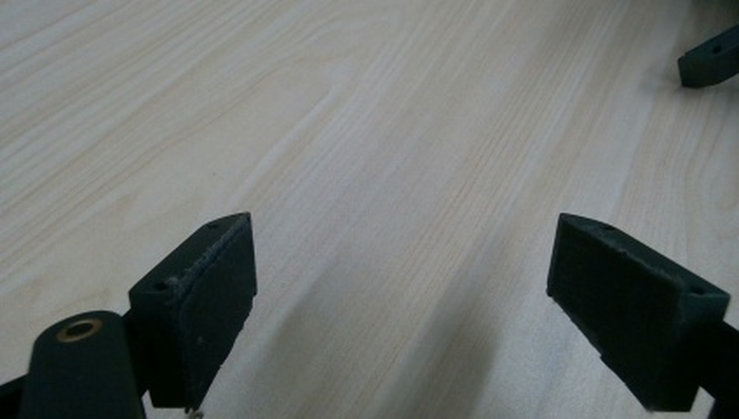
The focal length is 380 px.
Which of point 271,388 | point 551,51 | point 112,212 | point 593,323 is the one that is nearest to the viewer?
point 593,323

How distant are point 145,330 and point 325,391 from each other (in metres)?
0.06

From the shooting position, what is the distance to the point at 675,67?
0.593ft

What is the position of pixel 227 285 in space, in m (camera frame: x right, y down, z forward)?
(-0.029, 0.016, 0.079)

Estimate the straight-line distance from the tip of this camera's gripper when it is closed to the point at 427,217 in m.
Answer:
0.03

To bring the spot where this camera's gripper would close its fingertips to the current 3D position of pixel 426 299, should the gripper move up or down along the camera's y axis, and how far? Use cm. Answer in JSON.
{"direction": "down", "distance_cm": 2.3}

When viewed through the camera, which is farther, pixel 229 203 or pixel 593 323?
pixel 229 203

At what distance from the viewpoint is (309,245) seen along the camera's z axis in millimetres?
131

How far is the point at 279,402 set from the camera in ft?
0.35

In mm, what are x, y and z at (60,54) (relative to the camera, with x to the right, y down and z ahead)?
(-142, -71, 172)

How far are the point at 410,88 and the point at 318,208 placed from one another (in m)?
0.07

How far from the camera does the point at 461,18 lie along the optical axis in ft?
0.64

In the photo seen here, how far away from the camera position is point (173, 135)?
0.15 m

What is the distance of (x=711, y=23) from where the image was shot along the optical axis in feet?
0.65

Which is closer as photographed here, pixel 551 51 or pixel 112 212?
pixel 112 212

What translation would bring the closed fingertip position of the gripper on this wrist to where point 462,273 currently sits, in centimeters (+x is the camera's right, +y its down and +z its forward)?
(2.1, 1.5, 1.5)

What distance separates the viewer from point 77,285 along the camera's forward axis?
0.12 m

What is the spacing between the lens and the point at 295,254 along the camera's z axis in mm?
129

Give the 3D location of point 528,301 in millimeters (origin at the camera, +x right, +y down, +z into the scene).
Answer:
(53, 30, 123)

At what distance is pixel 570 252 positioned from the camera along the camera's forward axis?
8.8 centimetres

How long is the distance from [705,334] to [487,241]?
7.3 centimetres

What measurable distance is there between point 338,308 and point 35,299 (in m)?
0.10

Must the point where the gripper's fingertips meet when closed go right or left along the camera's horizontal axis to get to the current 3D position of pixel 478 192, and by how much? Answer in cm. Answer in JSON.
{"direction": "right", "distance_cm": 3.1}

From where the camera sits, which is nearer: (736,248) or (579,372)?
(579,372)

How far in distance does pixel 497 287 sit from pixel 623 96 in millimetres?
115

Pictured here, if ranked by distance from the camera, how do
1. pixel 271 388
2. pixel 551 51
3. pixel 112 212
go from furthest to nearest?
pixel 551 51 → pixel 112 212 → pixel 271 388

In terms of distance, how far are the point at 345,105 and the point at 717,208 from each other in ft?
0.49
